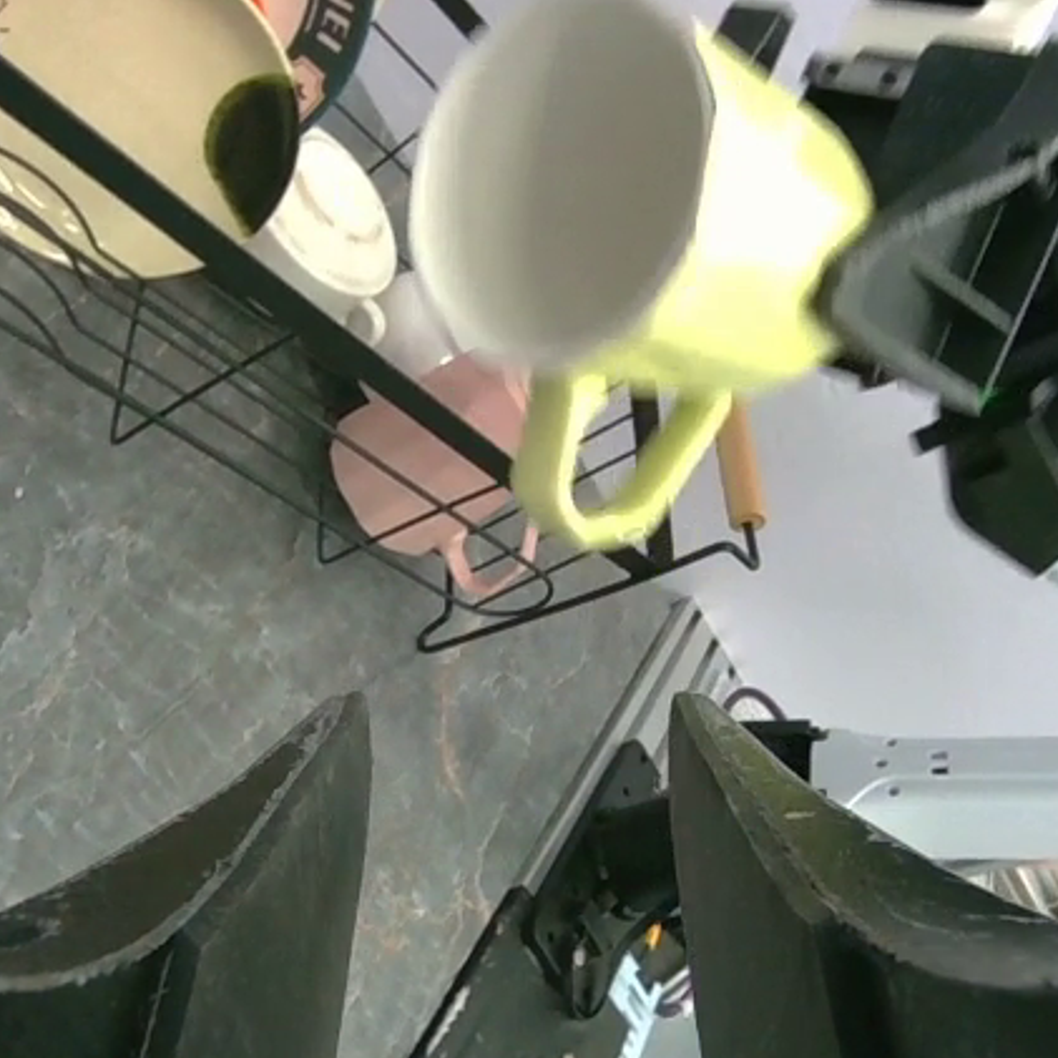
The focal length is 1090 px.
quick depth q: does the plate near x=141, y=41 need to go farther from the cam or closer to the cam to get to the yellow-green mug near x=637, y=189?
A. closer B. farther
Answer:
A
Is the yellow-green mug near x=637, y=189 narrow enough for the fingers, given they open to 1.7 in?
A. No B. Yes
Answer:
A
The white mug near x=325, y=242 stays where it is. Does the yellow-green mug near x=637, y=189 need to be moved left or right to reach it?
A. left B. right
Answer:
A
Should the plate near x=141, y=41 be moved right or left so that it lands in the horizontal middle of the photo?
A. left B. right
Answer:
B
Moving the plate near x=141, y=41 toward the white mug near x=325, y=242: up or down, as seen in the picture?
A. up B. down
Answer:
B
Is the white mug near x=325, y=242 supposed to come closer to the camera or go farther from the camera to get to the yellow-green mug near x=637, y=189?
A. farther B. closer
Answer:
B
